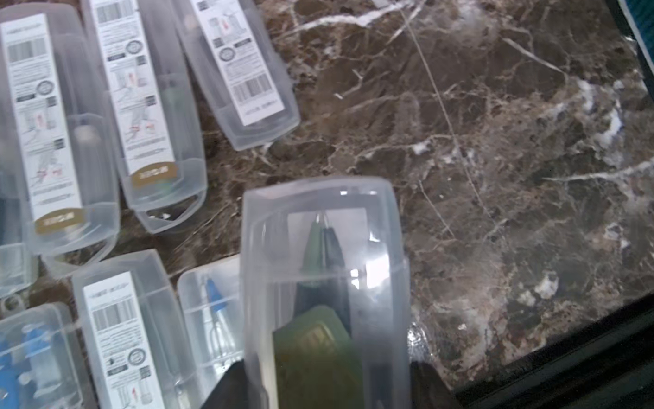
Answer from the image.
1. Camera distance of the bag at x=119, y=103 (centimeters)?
The range from the camera to the bag at x=119, y=103 is 16.9 cm.
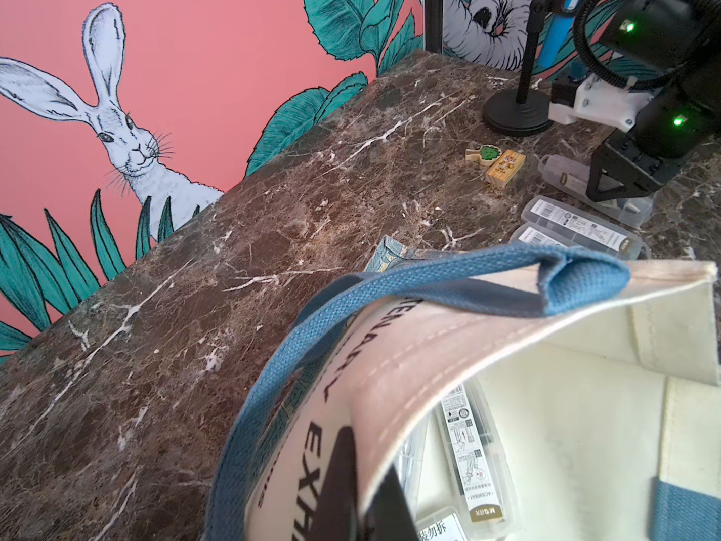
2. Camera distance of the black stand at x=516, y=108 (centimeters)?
The range from the camera to the black stand at x=516, y=108 is 57.3 cm.
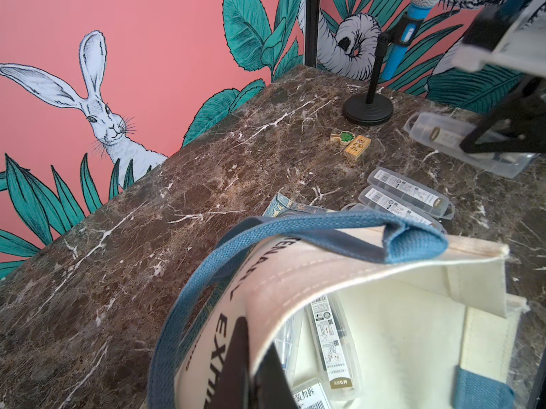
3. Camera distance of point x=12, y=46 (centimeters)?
The range from the camera to point x=12, y=46 is 30.1 cm.
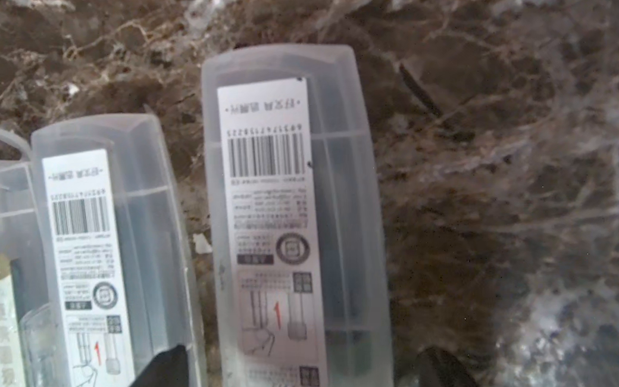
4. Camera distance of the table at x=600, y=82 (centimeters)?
The range from the camera to the table at x=600, y=82 is 9.6 cm.
